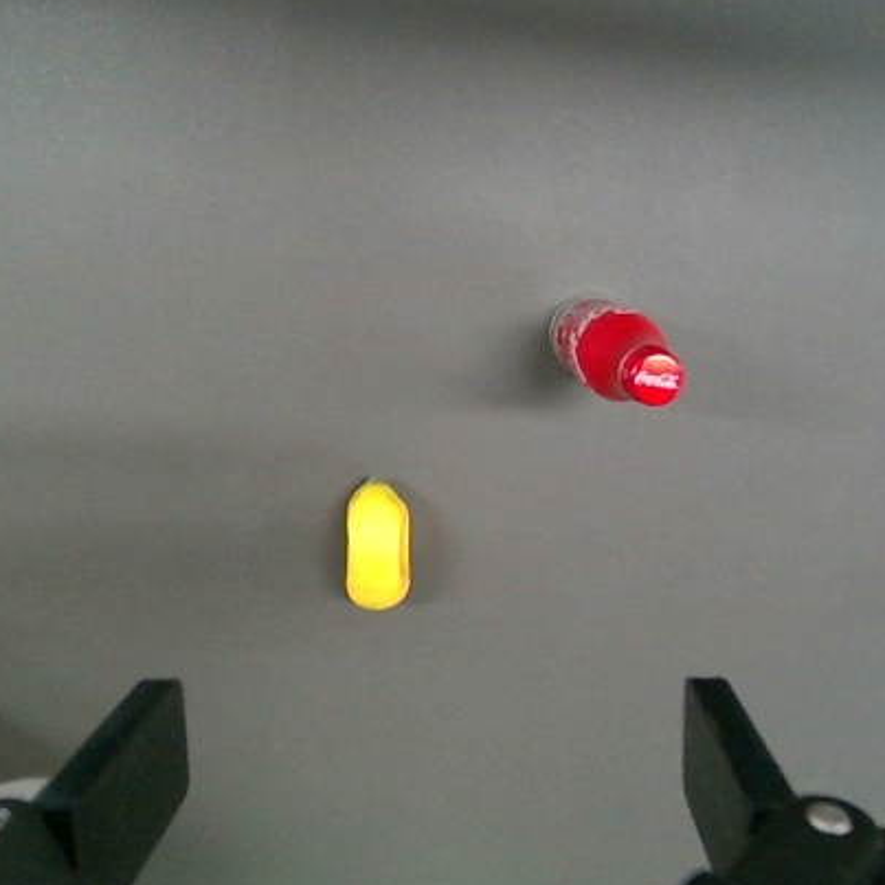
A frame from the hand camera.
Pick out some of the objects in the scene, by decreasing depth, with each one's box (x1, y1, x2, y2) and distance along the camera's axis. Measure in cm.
yellow object: [347, 479, 411, 610], 57.1 cm
red soda bottle: [549, 299, 685, 406], 45.7 cm

